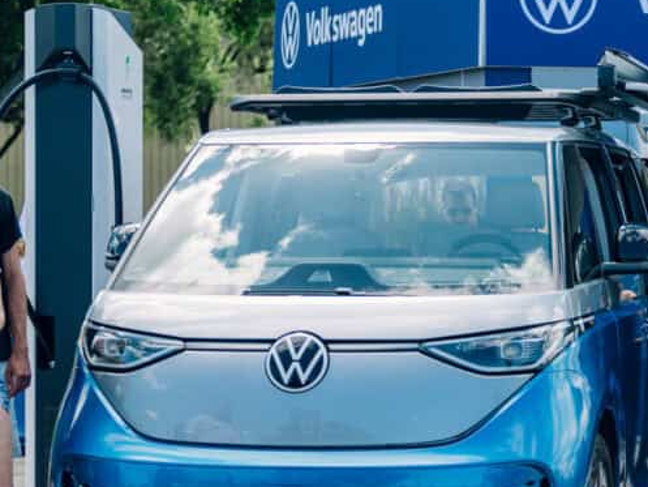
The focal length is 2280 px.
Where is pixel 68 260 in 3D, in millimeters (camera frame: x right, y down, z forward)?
(-1192, 80, 10740)

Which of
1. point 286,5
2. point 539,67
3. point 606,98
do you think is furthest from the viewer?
point 286,5

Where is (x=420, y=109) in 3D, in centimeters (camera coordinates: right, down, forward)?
(41, -58, 977)

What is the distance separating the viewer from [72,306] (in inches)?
422

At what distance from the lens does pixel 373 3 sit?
18.9m

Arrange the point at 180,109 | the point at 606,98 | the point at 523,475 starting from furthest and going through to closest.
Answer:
the point at 180,109 > the point at 606,98 > the point at 523,475

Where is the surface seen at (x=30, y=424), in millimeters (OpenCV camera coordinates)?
(-1380, 854, 10823)

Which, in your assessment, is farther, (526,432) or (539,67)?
(539,67)

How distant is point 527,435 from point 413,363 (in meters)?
0.47

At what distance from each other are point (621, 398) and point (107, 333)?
2023mm

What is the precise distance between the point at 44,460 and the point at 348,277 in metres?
2.87

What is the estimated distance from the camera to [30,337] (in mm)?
11516

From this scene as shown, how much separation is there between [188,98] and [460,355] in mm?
49582

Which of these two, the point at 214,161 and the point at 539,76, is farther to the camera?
the point at 539,76

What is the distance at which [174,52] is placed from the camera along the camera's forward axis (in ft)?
184

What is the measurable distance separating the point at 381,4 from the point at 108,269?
31.6 ft

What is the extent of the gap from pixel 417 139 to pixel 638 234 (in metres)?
0.98

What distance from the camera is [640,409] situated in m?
9.46

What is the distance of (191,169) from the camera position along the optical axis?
30.1 feet

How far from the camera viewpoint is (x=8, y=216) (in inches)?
359

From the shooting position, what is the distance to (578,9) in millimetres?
16657

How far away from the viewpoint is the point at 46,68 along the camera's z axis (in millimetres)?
10659

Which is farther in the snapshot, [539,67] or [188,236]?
[539,67]
